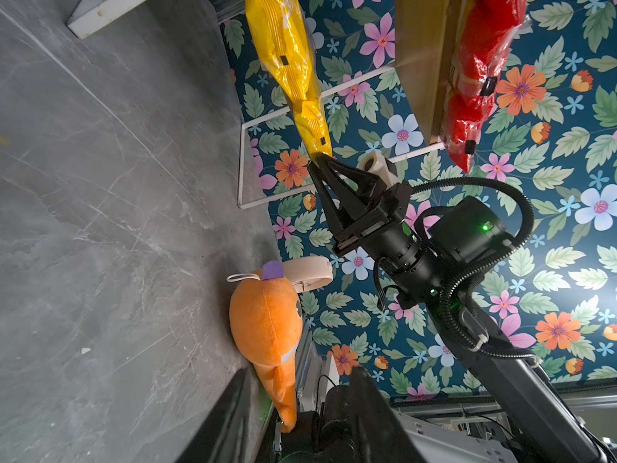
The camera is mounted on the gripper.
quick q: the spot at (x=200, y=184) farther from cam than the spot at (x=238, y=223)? Nope.
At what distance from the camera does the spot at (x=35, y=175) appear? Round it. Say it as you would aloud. Seven inches.
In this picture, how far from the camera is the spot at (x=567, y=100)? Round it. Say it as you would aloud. Twenty-one inches.
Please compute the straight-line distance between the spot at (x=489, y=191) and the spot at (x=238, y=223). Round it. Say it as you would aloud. Twenty-one inches.
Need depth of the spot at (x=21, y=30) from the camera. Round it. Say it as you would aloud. Seven inches.
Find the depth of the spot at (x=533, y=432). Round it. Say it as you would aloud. Twelve inches.
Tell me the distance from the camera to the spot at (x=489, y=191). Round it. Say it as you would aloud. Twenty-three inches.
